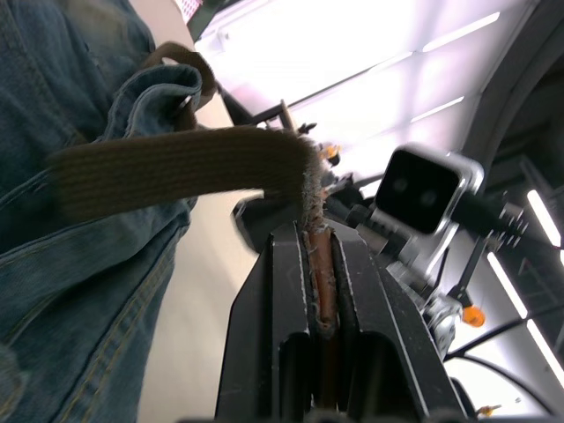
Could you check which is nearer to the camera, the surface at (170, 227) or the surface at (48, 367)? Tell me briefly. the surface at (48, 367)
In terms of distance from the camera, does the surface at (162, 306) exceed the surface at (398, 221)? Yes
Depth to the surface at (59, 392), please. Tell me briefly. Looks like 149mm.
